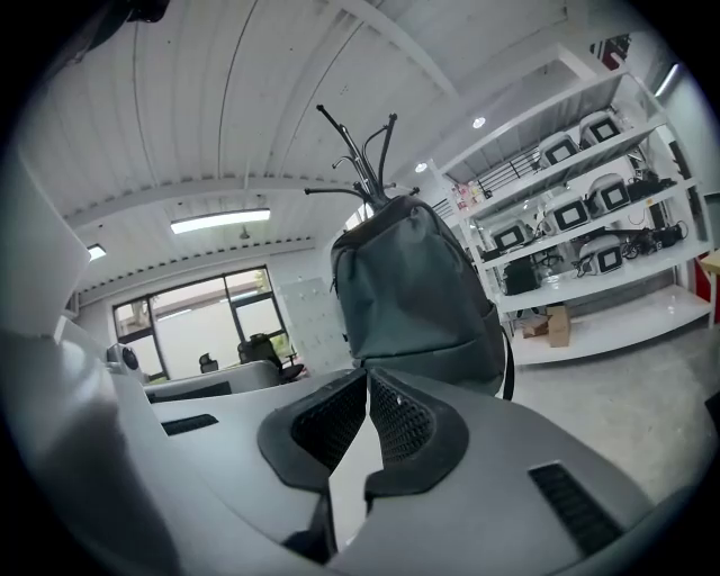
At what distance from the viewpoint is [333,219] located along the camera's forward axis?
3.17m

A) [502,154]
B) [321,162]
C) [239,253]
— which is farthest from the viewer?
[239,253]

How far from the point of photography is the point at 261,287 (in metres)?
3.20

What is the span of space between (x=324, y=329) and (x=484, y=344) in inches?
126.39

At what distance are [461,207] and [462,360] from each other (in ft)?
4.15

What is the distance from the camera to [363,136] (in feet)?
5.19

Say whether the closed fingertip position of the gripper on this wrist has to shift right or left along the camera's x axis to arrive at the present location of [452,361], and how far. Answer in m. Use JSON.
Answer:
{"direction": "right", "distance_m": 0.137}

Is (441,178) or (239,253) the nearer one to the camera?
(441,178)

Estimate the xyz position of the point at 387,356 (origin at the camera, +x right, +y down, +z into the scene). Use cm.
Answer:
(3.6, 12.6, 30.0)

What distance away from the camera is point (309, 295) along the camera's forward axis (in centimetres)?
314.9

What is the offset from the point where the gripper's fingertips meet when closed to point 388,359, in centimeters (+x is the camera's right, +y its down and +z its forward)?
(4.5, 7.8, 19.0)

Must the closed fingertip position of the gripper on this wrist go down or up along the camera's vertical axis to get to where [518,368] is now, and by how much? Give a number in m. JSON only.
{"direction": "down", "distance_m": 0.621}

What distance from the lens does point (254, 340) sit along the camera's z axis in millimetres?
2288

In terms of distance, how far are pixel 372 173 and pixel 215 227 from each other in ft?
9.25

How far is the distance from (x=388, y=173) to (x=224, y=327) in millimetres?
3888

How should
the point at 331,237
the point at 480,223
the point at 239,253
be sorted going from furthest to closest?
the point at 331,237, the point at 239,253, the point at 480,223

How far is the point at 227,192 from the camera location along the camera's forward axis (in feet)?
4.54

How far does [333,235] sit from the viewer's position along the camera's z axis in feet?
11.74

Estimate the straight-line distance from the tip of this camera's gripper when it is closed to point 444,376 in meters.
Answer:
0.20

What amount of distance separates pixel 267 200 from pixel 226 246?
1403mm

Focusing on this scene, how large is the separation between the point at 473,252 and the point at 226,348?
155.17 inches

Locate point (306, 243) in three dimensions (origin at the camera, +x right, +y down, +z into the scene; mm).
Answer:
(-1390, -1016, 3661)

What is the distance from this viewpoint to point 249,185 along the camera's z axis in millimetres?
1504

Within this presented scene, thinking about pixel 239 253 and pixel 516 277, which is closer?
pixel 516 277

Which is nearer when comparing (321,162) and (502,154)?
(502,154)

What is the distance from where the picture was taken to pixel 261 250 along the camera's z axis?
3.05 m

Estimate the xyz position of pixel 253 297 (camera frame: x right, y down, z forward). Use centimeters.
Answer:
(-232.1, 18.9, 307.0)
